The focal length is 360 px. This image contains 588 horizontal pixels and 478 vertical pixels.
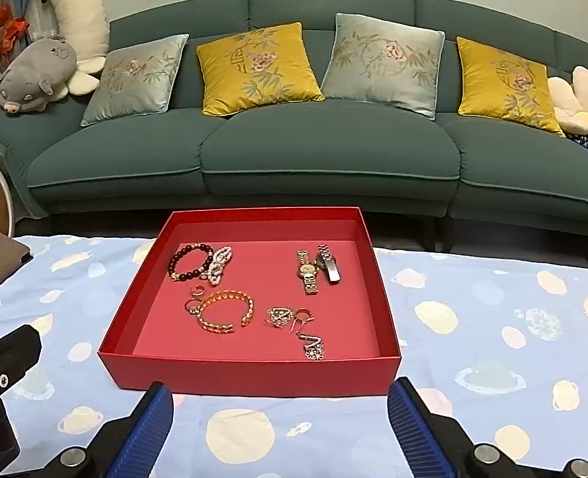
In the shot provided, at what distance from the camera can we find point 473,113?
3.657 feet

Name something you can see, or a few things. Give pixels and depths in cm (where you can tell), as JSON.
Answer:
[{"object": "gold chain bracelet", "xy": [223, 311]}, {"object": "dark bead bracelet", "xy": [190, 261]}, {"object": "red tray", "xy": [138, 310], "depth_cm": 32.9}]

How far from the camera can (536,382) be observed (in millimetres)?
263

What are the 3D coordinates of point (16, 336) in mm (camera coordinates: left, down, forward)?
(114, 36, 111)

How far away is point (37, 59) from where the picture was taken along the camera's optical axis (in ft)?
3.263

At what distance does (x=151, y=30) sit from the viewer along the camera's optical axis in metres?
1.376

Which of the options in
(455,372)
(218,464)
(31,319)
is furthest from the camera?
(31,319)

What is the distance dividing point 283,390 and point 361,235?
0.222 meters

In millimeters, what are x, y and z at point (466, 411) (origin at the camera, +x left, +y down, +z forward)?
(-146, 138, 248)

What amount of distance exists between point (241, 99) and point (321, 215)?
0.880 metres

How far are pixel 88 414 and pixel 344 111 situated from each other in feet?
3.468

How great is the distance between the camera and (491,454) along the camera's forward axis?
0.200 feet

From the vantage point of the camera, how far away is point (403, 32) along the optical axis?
44.68 inches

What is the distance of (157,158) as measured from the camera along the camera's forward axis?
0.965 metres

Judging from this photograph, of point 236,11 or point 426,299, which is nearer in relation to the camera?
point 426,299

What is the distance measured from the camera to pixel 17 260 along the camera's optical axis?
442 millimetres

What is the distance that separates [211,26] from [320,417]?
5.207ft

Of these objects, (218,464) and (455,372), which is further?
(455,372)
